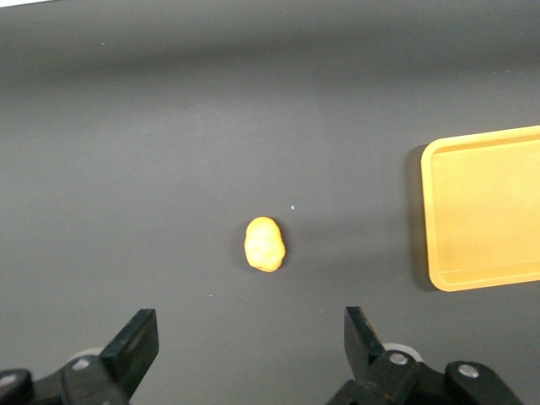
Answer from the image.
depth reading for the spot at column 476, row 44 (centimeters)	54.1
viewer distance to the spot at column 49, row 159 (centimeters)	56.5
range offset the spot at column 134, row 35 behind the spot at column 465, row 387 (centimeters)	45.1
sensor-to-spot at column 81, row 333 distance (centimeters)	60.4
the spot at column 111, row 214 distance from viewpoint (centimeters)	57.7
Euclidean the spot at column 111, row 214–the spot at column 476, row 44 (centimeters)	68.8
